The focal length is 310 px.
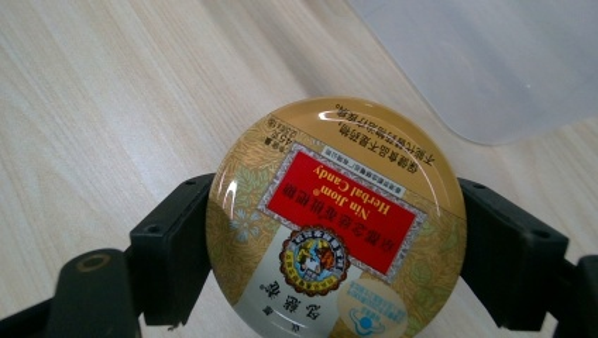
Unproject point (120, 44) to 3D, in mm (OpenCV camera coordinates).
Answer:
(-90, -63, 153)

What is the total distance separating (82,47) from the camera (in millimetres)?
153

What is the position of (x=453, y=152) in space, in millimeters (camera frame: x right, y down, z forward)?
(73, -8, 145)

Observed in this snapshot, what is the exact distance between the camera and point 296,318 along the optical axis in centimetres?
7.7

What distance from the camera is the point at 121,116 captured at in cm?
14.8

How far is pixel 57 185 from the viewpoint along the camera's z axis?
0.469ft

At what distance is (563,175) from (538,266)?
0.11 meters

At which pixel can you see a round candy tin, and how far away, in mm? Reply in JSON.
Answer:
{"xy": [337, 224], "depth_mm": 78}

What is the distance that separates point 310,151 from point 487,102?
11.6cm

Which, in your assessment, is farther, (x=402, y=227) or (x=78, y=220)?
(x=78, y=220)

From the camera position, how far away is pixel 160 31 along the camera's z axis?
0.15 meters

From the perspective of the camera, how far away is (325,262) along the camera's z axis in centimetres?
7.7

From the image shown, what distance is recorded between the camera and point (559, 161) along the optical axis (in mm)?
144

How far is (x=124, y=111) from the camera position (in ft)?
0.49

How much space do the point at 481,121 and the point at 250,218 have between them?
127 millimetres

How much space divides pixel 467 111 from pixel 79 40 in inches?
7.72

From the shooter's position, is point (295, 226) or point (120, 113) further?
point (120, 113)
